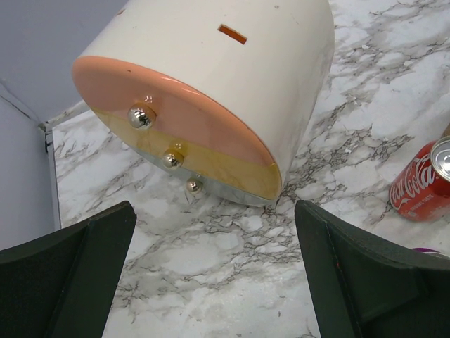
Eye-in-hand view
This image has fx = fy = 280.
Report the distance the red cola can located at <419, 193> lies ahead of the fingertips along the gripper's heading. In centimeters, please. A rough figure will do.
8 centimeters
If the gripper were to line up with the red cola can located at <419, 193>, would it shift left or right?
right
